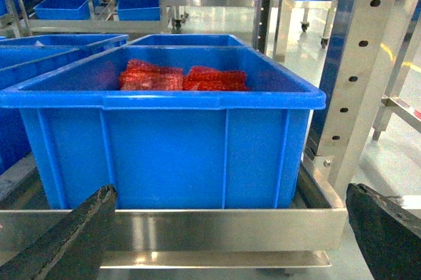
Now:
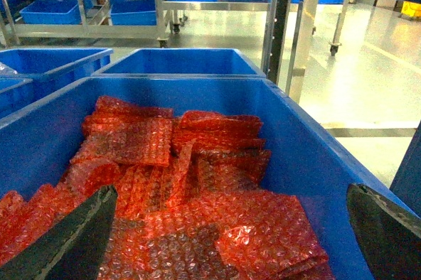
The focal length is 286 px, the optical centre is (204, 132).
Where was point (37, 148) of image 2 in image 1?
[98, 82]
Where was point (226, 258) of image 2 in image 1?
hidden
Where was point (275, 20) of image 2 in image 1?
[261, 9]
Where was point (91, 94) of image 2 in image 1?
[122, 59]
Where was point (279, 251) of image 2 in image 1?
hidden
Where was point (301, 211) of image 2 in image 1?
hidden
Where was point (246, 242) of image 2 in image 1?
hidden
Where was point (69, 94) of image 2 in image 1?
[111, 53]
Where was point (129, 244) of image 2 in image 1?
hidden
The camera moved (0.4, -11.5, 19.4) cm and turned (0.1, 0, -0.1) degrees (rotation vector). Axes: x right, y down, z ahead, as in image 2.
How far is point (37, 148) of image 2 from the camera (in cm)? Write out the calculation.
In image 1: (98, 82)
Lens distortion: small
With the camera's turn undone = (98, 82) rotated by (-0.1, 0, 0.1) degrees = (98, 82)
Parallax in y = 82 - 148 = -66 px
Pixels from centre = 82 - 132 = -50 px
Depth = (focal length * move down - pixels from centre * move ahead) / parallax = (286 * (-11.5) - (-50) * 19.4) / (-66) = (-3289 - (-970)) / (-66) = -2319 / (-66) = 35.1 cm
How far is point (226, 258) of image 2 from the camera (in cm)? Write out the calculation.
In image 1: hidden, so can't triangulate
Depth by eye ≈ 22.7 cm
